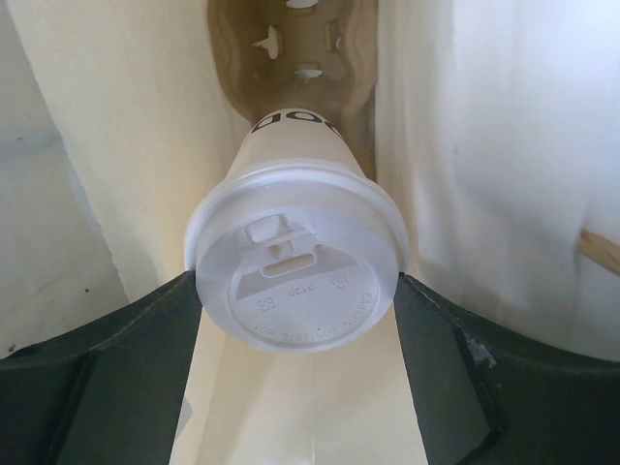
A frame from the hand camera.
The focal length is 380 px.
How far back from the lens is the surface at column 302, row 80?
0.214 m
What's the distance to the surface at column 295, row 22 from the camera position?
0.200 m
Which of these two is further from the camera: the surface at column 389, row 287, the surface at column 282, row 29?
the surface at column 282, row 29
Of the surface at column 108, row 336 and the surface at column 289, row 54, which one is farther from the camera?
the surface at column 289, row 54
Please report the distance between the lens and the surface at column 333, row 73.
0.213 m
